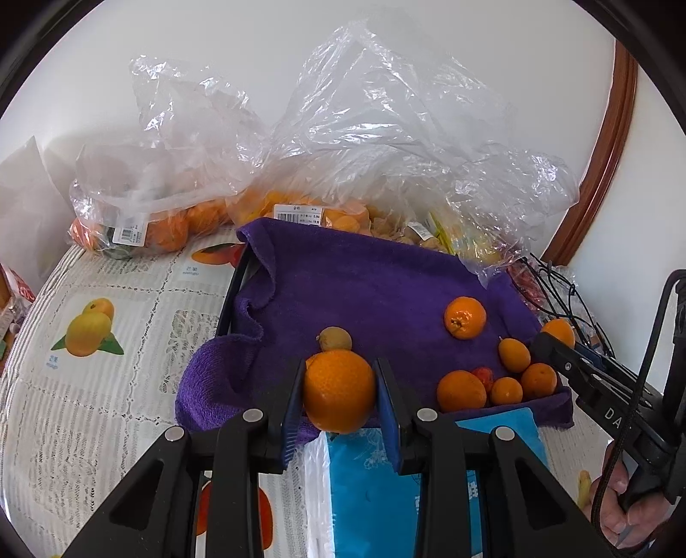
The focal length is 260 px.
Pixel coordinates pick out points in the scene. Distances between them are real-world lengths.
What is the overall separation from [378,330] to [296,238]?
12.7 centimetres

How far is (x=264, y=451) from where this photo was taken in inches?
2.58

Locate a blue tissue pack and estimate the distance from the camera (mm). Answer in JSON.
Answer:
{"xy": [386, 481], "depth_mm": 94}

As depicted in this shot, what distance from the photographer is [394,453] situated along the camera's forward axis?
7.1 centimetres

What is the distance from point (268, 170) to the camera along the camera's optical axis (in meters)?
0.17

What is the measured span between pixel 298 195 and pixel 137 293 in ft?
0.64

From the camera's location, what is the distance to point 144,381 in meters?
0.14

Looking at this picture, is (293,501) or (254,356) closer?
(293,501)

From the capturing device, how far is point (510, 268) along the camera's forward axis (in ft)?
1.14

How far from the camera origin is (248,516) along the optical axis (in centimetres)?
4.0

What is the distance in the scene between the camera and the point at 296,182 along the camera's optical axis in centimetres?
25.2

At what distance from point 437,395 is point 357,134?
0.626ft

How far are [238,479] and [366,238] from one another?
0.27 meters

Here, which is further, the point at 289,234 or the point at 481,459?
the point at 289,234

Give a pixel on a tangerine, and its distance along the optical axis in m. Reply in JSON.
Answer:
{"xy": [465, 318], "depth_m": 0.232}

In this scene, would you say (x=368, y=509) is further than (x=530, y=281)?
No

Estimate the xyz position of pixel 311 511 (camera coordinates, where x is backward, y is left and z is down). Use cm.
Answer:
(-10.7, 1.5, 11.5)

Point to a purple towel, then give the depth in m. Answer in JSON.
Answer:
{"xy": [365, 279], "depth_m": 0.284}

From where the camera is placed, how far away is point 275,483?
12.8 centimetres

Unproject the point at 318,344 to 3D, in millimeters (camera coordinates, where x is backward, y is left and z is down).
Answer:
(-209, 16, 37)

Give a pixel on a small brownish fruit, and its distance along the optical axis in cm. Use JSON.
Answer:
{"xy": [335, 338], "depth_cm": 19.2}
